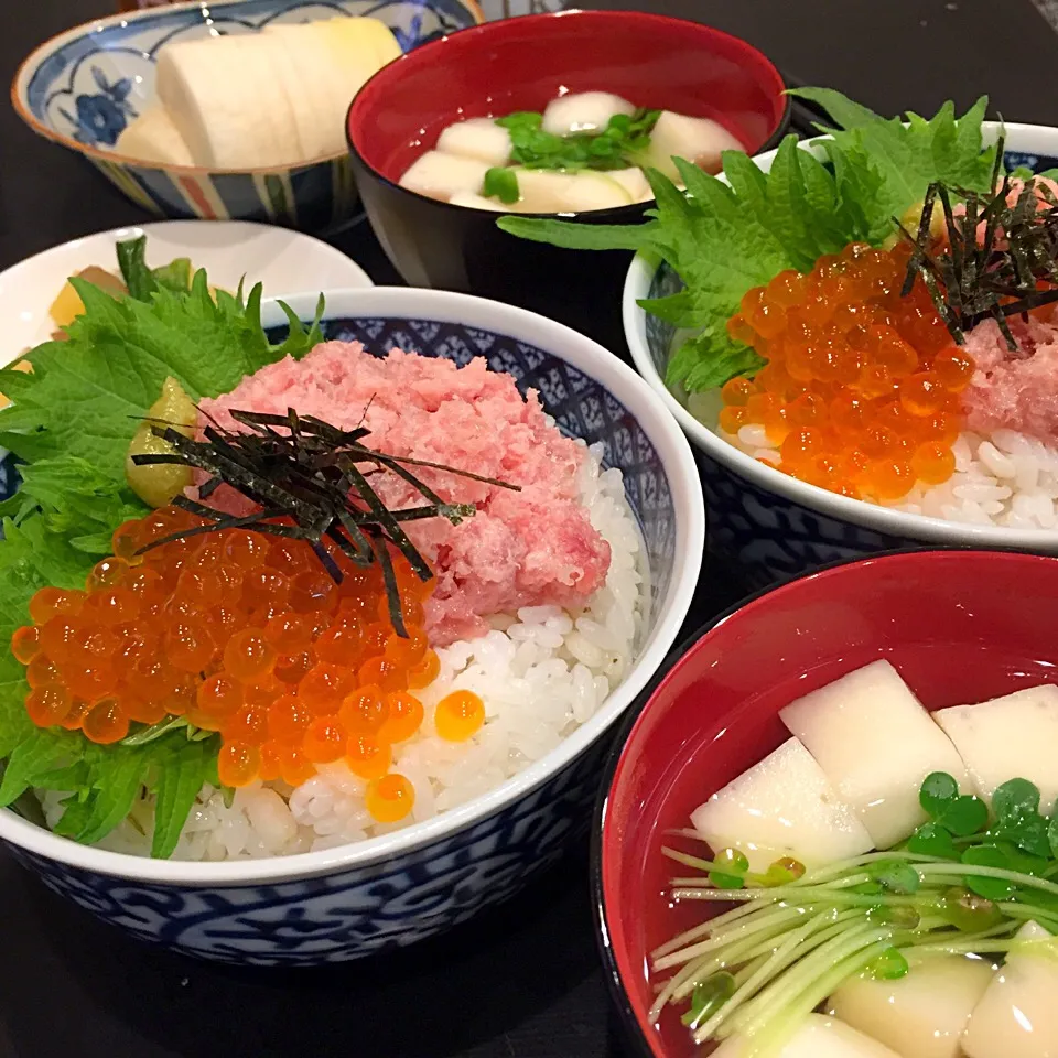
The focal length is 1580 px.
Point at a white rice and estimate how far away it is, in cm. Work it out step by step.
Position in the image: (447, 775)
Endpoints: (117, 850), (646, 590)
Apparent size = √((646 − 117)² + (850 − 590)²) = 589 px
Physical size ≈ 10.6 cm
Distance = focal length × physical size / apparent size = 1580 × 10.6 / 589 = 28.4 cm
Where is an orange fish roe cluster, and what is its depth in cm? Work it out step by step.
Position in the image: (243, 656)
Endpoints: (31, 613), (481, 702)
Apparent size = √((481 − 31)² + (702 − 613)²) = 459 px
Physical size ≈ 8.0 cm
Distance = focal length × physical size / apparent size = 1580 × 8.0 / 459 = 27.5 cm
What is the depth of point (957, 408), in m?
0.320
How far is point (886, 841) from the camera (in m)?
0.262
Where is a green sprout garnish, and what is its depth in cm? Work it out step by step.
Position in the image: (580, 143)
Endpoints: (511, 146), (648, 139)
Apparent size = √((648 − 511)² + (146 − 139)²) = 137 px
Physical size ≈ 3.8 cm
Distance = focal length × physical size / apparent size = 1580 × 3.8 / 137 = 43.8 cm
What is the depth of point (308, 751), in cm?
27.1
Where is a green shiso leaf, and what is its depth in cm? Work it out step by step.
Position in the image: (779, 216)
Endpoints: (515, 234), (982, 119)
Apparent size = √((982 − 515)² + (234 − 119)²) = 481 px
Physical size ≈ 10.7 cm
Distance = focal length × physical size / apparent size = 1580 × 10.7 / 481 = 35.1 cm
